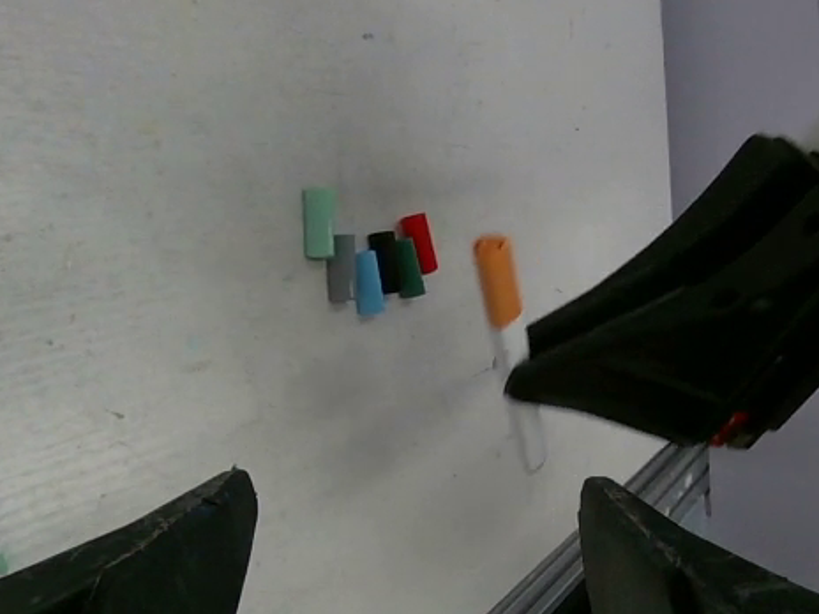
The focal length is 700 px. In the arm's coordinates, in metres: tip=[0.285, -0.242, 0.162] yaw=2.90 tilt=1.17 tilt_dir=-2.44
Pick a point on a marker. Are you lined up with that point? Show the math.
Marker: at (493, 247)
Spot straight below the gripper: (81, 449)
Offset right in the picture ≈ 0.070 m
Offset up in the picture ≈ 0.066 m
Picture right, in the arm's axes = (cos(yaw), sin(yaw)) = (cos(2.90), sin(2.90)) = (-0.971, 0.239)
Picture up, in the arm's axes = (-sin(yaw), cos(yaw)) = (-0.239, -0.971)
Move = offset right × picture right + offset up × picture up = 0.070 × (-0.971, 0.239) + 0.066 × (-0.239, -0.971) = (-0.084, -0.047) m
Target = tip + move = (0.285, -0.242) + (-0.084, -0.047) = (0.201, -0.289) m
Length of the move = √((-0.084)² + (-0.047)²) = 0.096 m
Lined up (within 0.02 m)? 0.096 ≥ 0.02, so no
